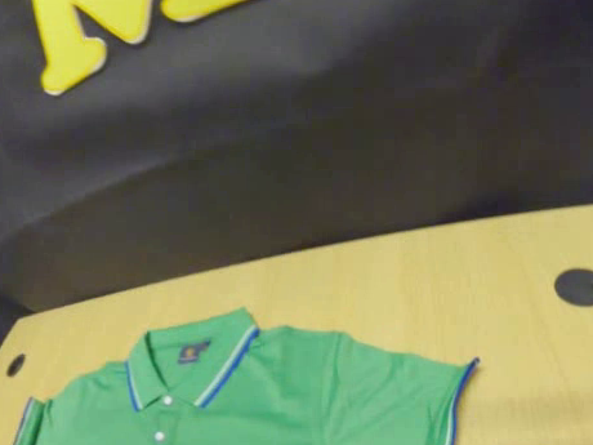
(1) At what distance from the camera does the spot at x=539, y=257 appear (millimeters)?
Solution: Roughly 374 mm.
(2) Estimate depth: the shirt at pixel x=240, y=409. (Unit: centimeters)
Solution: Approximately 32.9 cm.
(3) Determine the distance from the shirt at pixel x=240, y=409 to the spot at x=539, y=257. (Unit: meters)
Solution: Best guess: 0.343 m.
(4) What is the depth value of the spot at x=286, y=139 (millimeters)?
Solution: Estimated at 448 mm.
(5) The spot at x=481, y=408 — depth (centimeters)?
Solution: It's about 24.8 cm away.
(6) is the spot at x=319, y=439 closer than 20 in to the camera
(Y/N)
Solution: Y.
